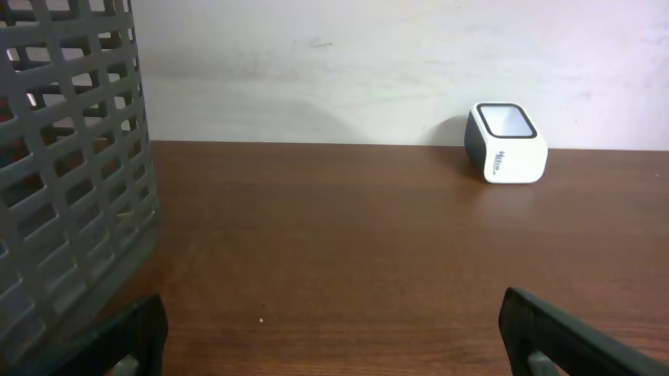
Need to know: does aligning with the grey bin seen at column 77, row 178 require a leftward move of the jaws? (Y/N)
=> Y.
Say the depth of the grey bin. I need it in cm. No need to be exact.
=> 23 cm.
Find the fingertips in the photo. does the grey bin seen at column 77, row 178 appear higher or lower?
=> Higher.
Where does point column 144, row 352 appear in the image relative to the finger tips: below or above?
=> Below.
